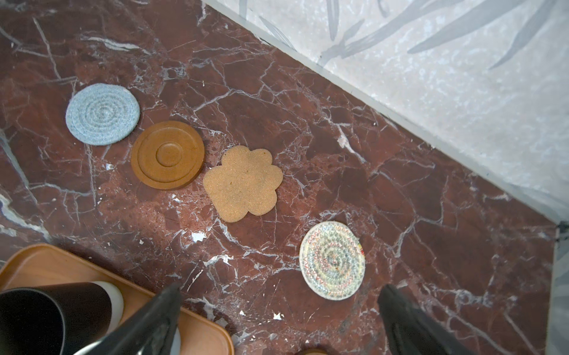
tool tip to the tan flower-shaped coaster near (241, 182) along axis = 22.6 centimeters
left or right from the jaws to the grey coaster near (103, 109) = left
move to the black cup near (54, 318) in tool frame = left: 25.5 centimeters, down: 15.2 centimeters, forward: 7.9 centimeters
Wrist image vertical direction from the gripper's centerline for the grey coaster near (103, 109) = up
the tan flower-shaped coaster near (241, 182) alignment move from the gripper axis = left: 5.3 centimeters, down: 6.5 centimeters
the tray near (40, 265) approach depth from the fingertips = 12.9 centimeters
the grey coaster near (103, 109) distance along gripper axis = 28.4 centimeters
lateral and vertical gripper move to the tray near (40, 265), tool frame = left: 30.9 centimeters, down: 12.6 centimeters
